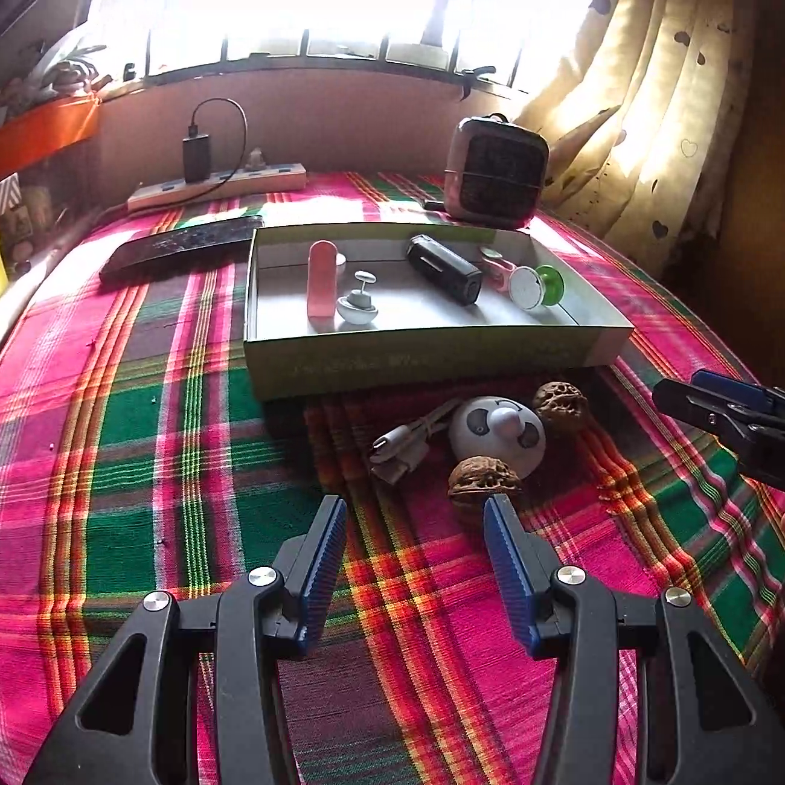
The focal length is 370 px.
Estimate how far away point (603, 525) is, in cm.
15.6
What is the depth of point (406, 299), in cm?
25.4
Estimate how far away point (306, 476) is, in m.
0.152
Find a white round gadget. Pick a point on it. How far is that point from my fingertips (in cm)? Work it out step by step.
Where the fingertips would meet: at (413, 506), depth ≈ 13.1 cm
White round gadget: at (503, 429), depth ≈ 15.9 cm
Forward = object depth - fingertip depth = 15.9 - 13.1 = 2.8 cm
Right of the fingertips ≈ 3.9 cm
Down from the fingertips ≈ -2.6 cm
Total distance = √(forward² + right² + down²) = √(2.8² + 3.9² + (-2.6)²) = 5.5 cm
